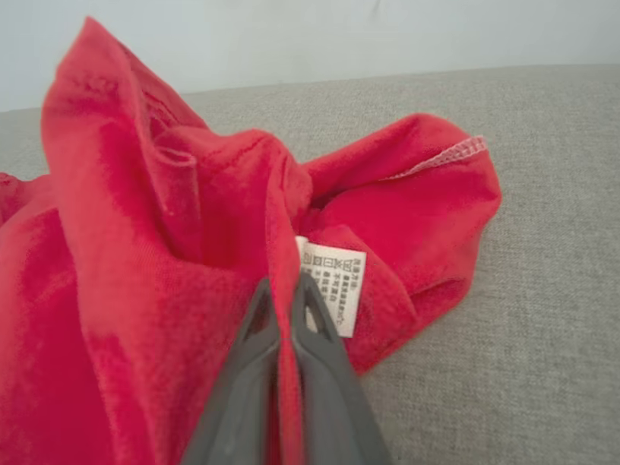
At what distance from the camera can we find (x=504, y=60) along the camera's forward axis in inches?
16.26

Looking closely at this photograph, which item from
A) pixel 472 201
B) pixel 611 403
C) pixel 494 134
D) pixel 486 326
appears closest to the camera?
pixel 611 403

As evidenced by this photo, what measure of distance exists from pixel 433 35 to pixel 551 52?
118 mm

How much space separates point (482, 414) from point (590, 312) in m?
0.054

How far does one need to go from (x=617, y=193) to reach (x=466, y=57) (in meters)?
0.309

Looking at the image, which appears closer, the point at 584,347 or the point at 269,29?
the point at 584,347

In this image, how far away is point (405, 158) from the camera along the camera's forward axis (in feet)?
0.508

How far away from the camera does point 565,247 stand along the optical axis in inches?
5.76

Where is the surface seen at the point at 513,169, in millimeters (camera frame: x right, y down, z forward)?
(98, -30, 186)

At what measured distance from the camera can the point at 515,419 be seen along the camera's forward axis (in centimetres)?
10.7

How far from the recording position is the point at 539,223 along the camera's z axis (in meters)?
0.158

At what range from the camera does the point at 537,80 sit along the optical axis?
255 mm

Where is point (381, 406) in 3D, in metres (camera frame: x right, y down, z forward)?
(0.024, 0.057, 0.117)

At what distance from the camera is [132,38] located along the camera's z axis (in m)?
0.487

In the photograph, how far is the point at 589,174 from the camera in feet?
0.567

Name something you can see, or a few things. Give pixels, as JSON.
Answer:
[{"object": "white care label", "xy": [335, 281]}, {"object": "red garment", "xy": [118, 277]}]

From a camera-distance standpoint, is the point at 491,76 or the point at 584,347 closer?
the point at 584,347

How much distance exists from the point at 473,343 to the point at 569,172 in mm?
104
